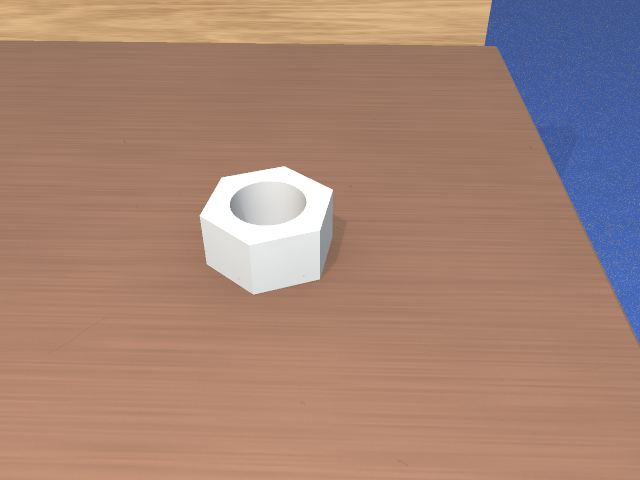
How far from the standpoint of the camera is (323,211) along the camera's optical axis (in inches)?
7.96

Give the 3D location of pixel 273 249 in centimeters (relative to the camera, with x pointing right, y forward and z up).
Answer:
(-1.4, 19.3, -0.3)

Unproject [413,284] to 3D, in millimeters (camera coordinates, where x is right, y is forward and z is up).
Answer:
(30, 206, -14)

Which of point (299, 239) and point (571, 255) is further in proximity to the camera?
point (571, 255)

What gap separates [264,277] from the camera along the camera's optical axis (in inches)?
7.82

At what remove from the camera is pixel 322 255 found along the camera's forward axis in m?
0.206

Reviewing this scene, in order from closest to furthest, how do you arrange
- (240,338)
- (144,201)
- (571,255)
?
(240,338) → (571,255) → (144,201)

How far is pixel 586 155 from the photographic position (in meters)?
1.786

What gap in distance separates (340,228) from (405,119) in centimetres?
8.7

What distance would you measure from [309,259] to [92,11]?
32.0 centimetres

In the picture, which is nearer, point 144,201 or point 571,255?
point 571,255

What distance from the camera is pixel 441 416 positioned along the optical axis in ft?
0.546

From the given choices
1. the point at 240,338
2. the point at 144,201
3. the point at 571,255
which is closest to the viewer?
the point at 240,338

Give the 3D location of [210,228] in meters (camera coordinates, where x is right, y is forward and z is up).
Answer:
(-0.034, 0.200, 0.004)

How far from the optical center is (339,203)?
0.241 m

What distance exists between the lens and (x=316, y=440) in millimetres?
161

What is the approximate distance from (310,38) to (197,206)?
9.47 inches

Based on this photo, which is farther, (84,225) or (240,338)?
(84,225)

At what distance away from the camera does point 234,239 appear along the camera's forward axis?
19.3 cm

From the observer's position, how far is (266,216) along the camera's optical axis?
22.5 cm

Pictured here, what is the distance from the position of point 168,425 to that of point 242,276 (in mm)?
53

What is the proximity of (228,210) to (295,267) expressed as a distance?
0.028 meters

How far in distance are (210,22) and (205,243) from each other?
0.276 metres
